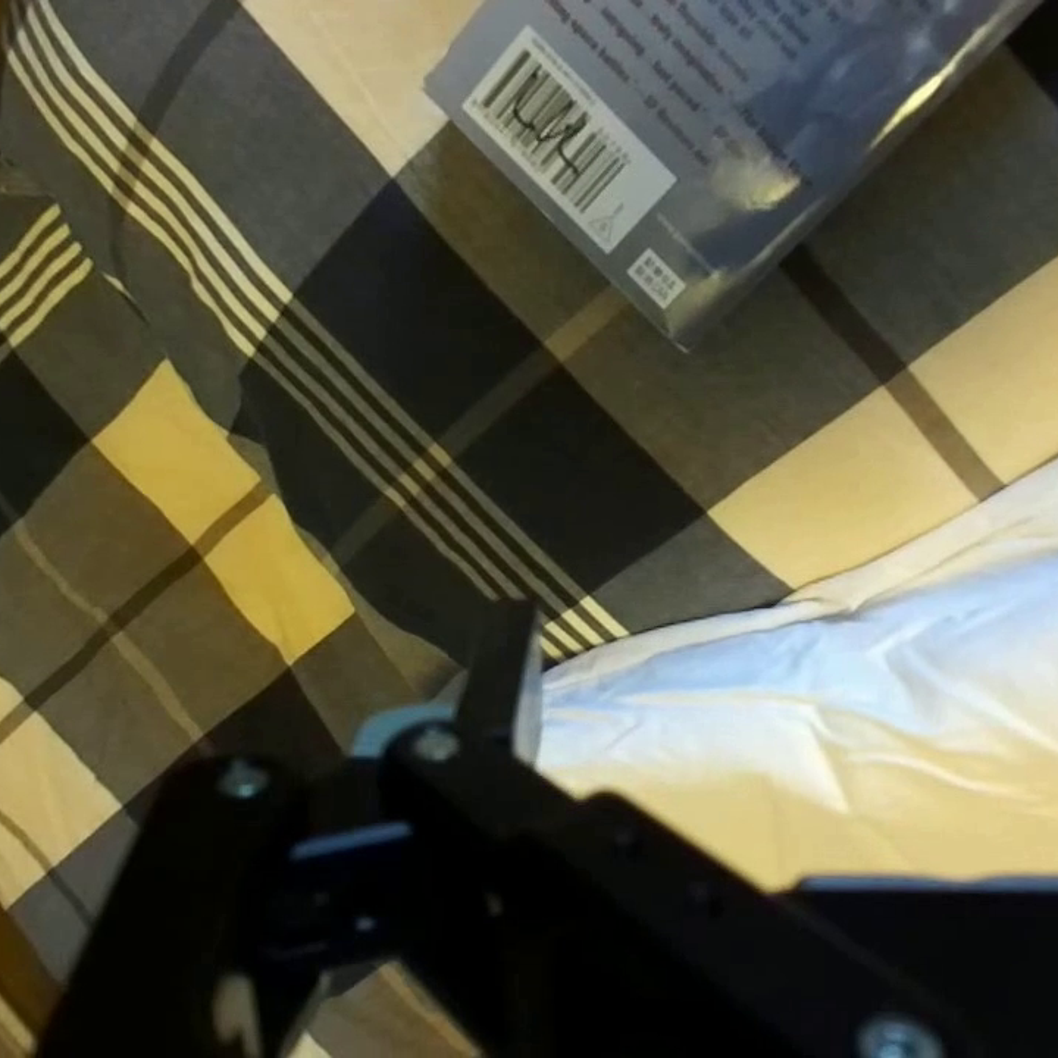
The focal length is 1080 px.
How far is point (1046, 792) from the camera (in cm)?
36.8
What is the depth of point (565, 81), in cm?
29.4
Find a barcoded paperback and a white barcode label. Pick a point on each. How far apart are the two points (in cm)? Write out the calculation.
Barcoded paperback: at (681, 119), depth ≈ 29.3 cm
White barcode label: at (537, 108), depth ≈ 29.8 cm
Difference across the image ≈ 4.0 cm
Depth difference = 29.8 − 29.3 = 0.5 cm
Total distance = √(difference across the image² + depth difference²) = √(4.0² + 0.5²) = 4.0 cm
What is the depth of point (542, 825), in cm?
9.5
